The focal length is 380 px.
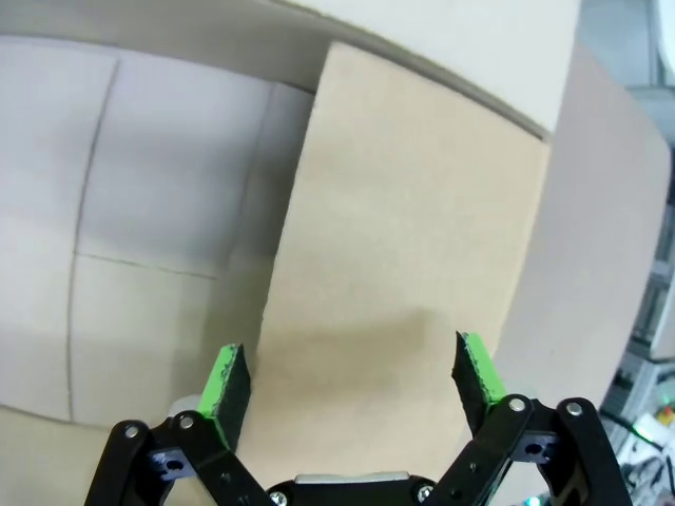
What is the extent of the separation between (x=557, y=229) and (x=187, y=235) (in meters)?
0.327

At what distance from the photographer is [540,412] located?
0.104 m

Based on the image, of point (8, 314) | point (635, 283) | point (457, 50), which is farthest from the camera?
point (635, 283)

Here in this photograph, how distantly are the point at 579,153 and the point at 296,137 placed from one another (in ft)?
0.959

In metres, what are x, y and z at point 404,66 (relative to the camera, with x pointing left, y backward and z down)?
(-0.027, -0.138, -0.078)

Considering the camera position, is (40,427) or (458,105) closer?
(458,105)

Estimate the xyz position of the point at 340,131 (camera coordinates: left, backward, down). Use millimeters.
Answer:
(-1, -135, -48)

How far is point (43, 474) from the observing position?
21.1cm

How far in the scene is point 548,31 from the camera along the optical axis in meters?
0.142

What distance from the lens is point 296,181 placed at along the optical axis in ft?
0.439

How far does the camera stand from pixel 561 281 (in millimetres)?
354

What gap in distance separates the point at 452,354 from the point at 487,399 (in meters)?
0.067

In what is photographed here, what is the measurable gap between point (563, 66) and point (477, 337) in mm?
141

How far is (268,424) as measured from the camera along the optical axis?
0.502ft

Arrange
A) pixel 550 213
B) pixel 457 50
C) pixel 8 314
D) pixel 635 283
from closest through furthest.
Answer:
1. pixel 457 50
2. pixel 8 314
3. pixel 550 213
4. pixel 635 283

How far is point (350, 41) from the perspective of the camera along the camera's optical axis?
128mm

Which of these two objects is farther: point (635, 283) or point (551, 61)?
point (635, 283)

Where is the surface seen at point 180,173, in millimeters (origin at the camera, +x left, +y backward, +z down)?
(90, -205, -51)

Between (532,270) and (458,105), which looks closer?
(458,105)

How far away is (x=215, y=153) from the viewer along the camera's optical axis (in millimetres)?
209

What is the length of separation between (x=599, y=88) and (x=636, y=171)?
0.134m

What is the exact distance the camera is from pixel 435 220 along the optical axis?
0.157 meters

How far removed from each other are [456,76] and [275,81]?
110mm
